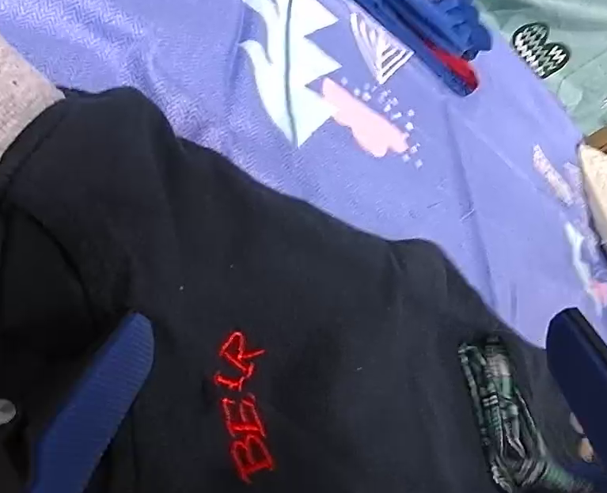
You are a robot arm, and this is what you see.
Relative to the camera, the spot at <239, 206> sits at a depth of 170 millimetres.
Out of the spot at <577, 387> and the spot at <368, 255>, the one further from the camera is the spot at <368, 255>.
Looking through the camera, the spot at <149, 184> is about 134 millimetres away.
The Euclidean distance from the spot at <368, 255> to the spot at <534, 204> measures 460 millimetres.
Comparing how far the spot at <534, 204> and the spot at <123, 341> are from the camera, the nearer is the spot at <123, 341>.
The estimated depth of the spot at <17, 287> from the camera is 99 millimetres.
